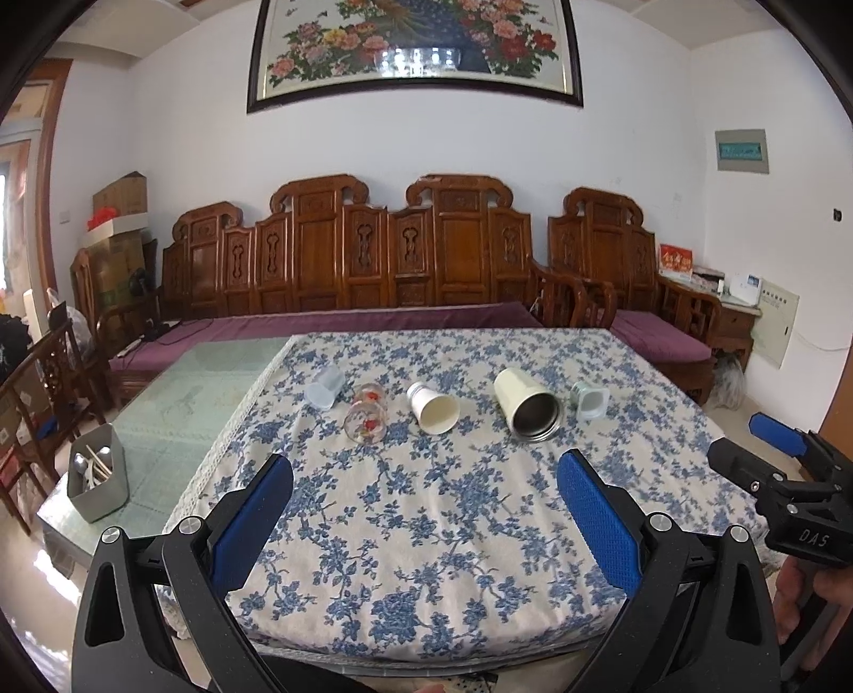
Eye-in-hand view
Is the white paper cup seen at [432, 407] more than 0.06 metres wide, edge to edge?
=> Yes.
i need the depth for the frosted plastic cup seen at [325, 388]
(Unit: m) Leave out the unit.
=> 0.584
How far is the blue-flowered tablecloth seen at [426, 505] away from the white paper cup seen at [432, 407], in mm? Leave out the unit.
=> 163
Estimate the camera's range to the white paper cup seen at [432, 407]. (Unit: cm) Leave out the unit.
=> 51.1
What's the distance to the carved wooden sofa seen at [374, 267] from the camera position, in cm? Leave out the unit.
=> 152.2
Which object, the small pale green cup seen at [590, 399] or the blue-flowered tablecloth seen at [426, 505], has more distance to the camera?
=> small pale green cup
